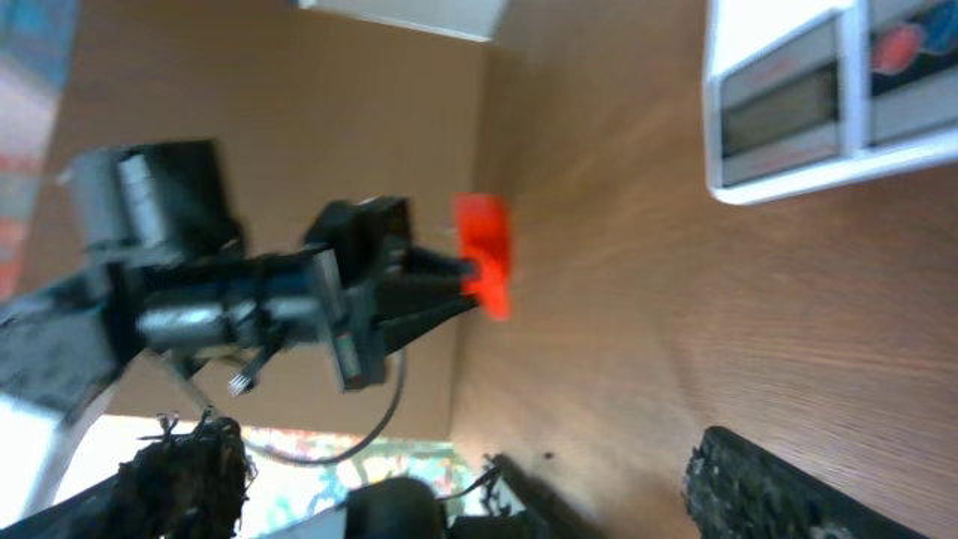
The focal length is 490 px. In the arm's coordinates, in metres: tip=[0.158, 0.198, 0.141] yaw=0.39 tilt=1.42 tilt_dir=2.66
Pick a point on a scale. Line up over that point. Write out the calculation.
Scale: at (833, 69)
Going straight down, the gripper lands: right of the image
Offset right in the image ≈ -0.001 m
Offset up in the image ≈ 0.137 m
Image right, in the arm's axes = (cos(yaw), sin(yaw)) = (cos(0.39), sin(0.39)) = (0.925, 0.380)
Image up, in the arm's axes = (-sin(yaw), cos(yaw)) = (-0.380, 0.925)
Move = offset right · image right + offset up · image up = -0.001 · (0.925, 0.380) + 0.137 · (-0.380, 0.925) = (-0.053, 0.126) m
Target = tip + move = (0.158, 0.198) + (-0.053, 0.126) = (0.105, 0.324) m
Distance to move = √((-0.053)² + 0.126²) = 0.137 m
Already lined up (within 0.02 m)? 0.137 ≥ 0.02, so no
